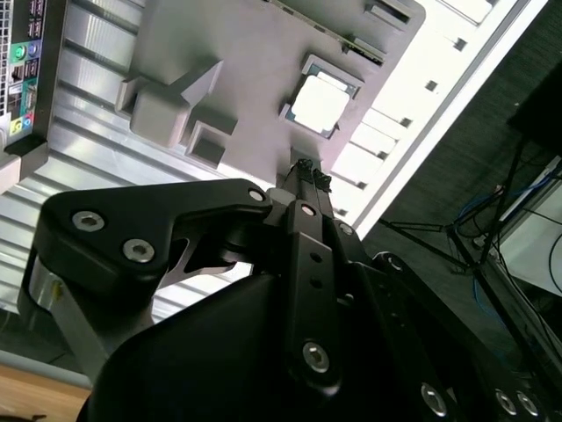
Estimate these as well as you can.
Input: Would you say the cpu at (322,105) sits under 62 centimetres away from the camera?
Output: Yes.
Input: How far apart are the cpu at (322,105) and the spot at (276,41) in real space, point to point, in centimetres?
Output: The distance is about 6.8 centimetres.
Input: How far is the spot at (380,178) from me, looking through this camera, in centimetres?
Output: It's roughly 37.8 centimetres from the lens.
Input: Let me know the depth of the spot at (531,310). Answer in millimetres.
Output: Around 1057 millimetres.
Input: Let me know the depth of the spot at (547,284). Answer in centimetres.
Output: 136.9 centimetres.
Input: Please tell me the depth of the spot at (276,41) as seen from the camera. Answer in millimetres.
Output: It's roughly 305 millimetres from the lens.
